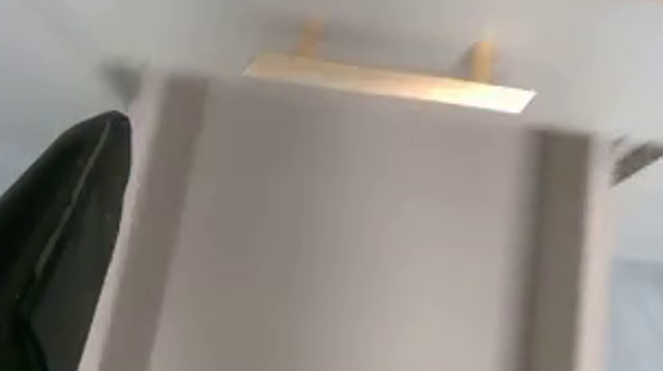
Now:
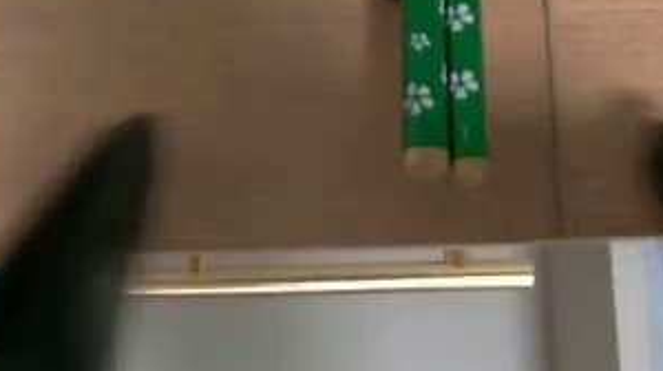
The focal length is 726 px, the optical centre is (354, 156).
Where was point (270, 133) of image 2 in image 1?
out of view
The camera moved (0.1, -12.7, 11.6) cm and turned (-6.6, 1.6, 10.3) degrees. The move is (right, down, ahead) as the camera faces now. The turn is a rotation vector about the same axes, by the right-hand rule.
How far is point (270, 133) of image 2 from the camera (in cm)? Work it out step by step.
In image 1: out of view, so can't triangulate
Depth by eye ≈ 13.6 cm
